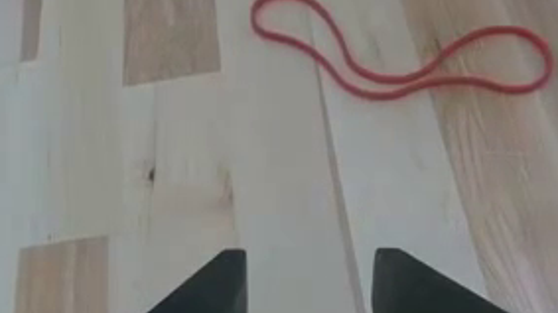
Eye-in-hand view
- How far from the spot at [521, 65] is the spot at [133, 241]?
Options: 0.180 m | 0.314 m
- 0.180 m
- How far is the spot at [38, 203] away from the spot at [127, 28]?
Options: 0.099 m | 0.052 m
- 0.099 m
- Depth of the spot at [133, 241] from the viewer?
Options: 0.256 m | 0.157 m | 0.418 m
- 0.256 m
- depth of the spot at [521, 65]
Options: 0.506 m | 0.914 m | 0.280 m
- 0.280 m
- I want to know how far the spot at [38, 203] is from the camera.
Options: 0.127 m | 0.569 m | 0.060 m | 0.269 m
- 0.269 m
